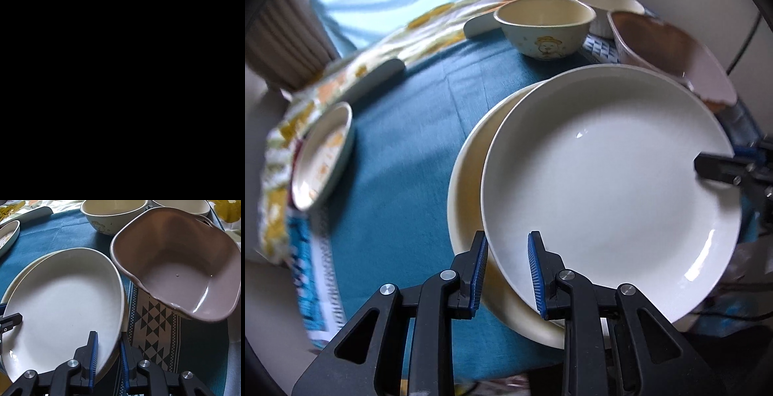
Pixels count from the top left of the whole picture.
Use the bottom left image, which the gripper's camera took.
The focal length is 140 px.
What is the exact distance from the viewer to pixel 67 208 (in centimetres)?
65.6

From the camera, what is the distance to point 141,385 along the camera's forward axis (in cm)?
6.3

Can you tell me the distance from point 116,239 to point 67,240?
0.551 ft

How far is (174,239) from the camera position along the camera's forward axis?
0.190 m

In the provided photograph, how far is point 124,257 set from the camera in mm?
147

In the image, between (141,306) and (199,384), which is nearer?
(199,384)

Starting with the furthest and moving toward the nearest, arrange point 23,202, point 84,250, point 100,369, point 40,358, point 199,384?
1. point 23,202
2. point 84,250
3. point 40,358
4. point 100,369
5. point 199,384

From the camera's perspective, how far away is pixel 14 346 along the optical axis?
0.121 metres

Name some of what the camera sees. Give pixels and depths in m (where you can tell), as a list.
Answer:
- cream bowl [113,209]: 0.250 m
- brown bowl [180,272]: 0.186 m
- flowered quilt [231,209]
- teal cloth [60,233]: 0.269 m
- triangle-patterned runner [155,322]: 0.170 m

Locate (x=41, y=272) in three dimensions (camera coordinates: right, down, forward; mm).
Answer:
(-99, -32, 156)

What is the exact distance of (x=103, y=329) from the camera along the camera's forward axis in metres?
0.119

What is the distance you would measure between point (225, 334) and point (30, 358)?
0.240m

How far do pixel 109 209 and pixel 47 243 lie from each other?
14.9 centimetres

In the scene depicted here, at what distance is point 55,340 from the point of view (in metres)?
0.127

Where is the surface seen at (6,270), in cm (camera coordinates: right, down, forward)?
(-26.4, -6.7, 24.8)

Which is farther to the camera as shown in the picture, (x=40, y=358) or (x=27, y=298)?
(x=27, y=298)

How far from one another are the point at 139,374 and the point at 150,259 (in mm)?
156

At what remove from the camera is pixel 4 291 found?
0.722ft
